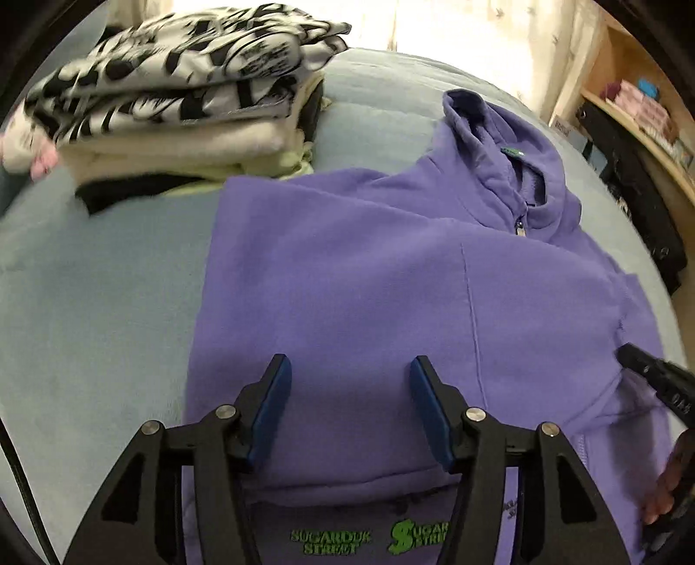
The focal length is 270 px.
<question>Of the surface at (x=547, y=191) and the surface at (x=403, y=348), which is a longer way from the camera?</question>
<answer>the surface at (x=547, y=191)</answer>
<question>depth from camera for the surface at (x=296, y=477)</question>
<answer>roughly 8.8 cm</answer>
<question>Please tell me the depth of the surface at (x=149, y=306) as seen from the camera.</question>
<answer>roughly 13.1 cm</answer>
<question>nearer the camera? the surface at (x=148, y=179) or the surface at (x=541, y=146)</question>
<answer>the surface at (x=148, y=179)</answer>
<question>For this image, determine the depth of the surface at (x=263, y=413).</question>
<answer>roughly 7.8 cm</answer>
